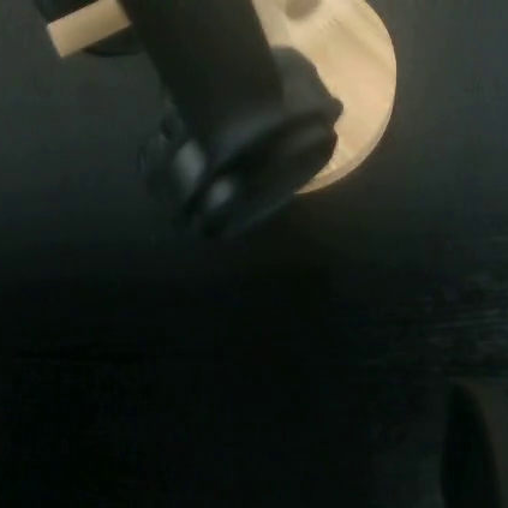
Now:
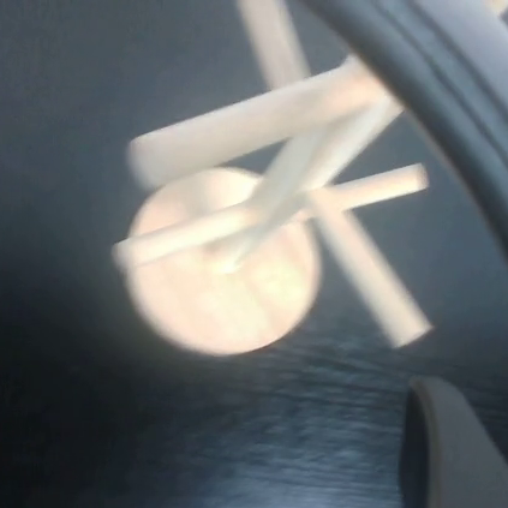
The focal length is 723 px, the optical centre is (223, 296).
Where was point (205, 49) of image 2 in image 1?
out of view
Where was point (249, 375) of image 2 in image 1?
[312, 225]
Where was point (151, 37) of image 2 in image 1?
out of view
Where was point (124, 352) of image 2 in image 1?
[173, 228]
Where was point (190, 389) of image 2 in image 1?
[248, 253]
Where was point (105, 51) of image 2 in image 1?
out of view
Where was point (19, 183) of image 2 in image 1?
[47, 84]
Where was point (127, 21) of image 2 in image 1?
out of view
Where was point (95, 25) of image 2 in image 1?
out of view
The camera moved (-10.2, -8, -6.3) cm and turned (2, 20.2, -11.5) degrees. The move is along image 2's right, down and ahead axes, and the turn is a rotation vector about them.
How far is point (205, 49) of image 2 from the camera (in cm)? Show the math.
Match in image 1: out of view, so can't triangulate
Estimated depth ≈ 49.9 cm
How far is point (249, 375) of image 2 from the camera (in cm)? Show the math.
Match in image 1: (312, 225)
Lens distortion: small
Without the rotation = (312, 225) rotated by (-2, -20.2, 11.5) degrees = (66, 243)
Disparity in x = 66 − 249 = -183 px
Pixels from centre = 66 − 223 = -157 px
Depth = (focal length × move right − pixels from centre × move ahead) / disparity = (723 × (-10.2) − (-157) × (-6.3)) / (-183) = (-7374.6 − 989.1) / (-183) = -8363.7 / (-183) = 45.7 cm
